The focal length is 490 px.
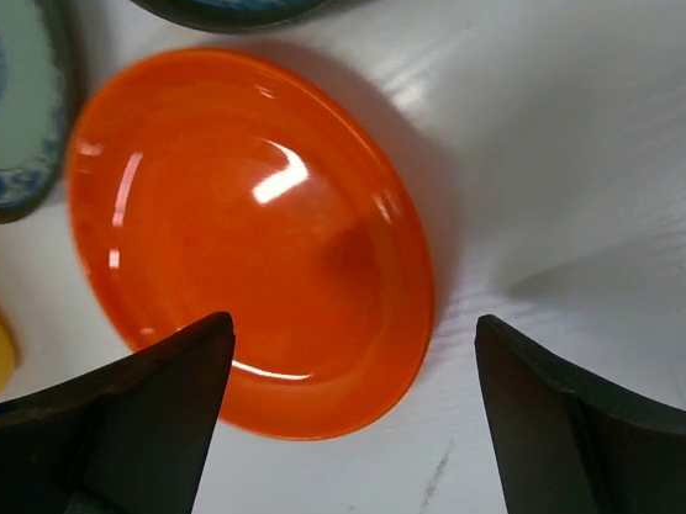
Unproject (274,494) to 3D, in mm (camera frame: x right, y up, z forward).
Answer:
(-36, -126, 255)

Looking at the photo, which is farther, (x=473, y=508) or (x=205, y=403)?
(x=473, y=508)

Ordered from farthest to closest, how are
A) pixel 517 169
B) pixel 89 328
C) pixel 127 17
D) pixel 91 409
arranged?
pixel 89 328 > pixel 127 17 > pixel 517 169 > pixel 91 409

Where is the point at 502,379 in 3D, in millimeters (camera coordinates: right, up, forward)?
(39, -30, 116)

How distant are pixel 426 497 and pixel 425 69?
0.580ft

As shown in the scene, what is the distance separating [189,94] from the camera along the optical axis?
167 millimetres

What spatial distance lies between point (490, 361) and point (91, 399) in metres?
0.09

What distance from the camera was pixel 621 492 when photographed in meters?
0.06

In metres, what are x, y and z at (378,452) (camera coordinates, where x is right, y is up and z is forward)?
(0.016, -0.087, 0.212)

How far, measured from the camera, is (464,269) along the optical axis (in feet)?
0.53

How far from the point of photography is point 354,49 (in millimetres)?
147

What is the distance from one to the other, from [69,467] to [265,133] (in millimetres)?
118

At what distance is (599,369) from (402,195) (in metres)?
0.09

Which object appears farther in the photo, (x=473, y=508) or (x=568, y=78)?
(x=473, y=508)

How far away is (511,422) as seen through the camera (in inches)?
4.22

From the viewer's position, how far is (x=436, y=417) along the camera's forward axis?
19.0 cm

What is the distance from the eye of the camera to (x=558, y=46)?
0.409 feet

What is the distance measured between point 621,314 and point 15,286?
0.30 metres

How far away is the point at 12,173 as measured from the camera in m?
0.23

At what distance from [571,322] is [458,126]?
0.239ft

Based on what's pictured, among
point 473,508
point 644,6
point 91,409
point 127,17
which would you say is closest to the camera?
point 91,409

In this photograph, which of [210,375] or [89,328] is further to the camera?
[89,328]

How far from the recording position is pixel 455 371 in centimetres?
17.8
